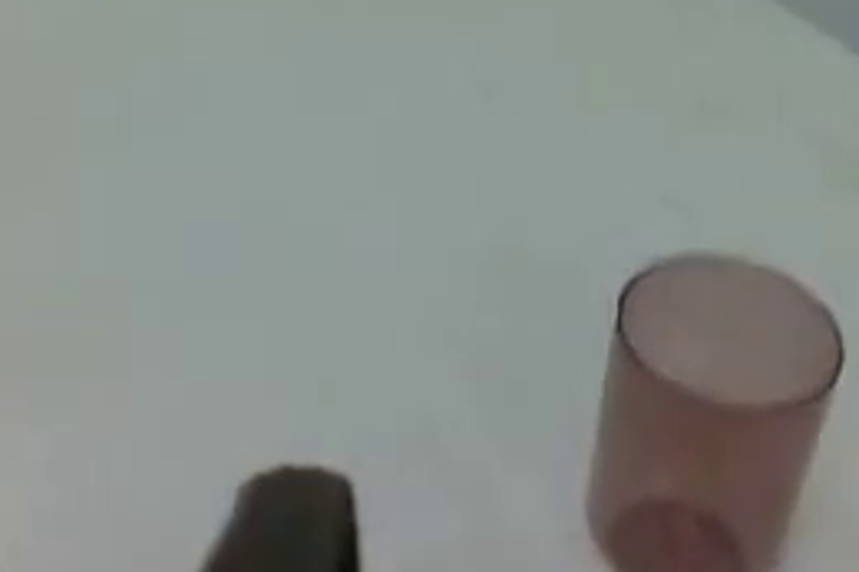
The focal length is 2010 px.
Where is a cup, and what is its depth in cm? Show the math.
Pixel: (718, 421)
Edges: (601, 413), (813, 448)
Size in pixels = √((813 − 601)² + (448 − 413)²) = 215 px
True size ≈ 6.4 cm
Depth = focal length × true size ÷ size in pixels = 2010 × 6.4 ÷ 215 = 59.8 cm
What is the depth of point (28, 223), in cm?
77.3
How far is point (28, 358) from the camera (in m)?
0.711
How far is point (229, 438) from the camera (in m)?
0.689
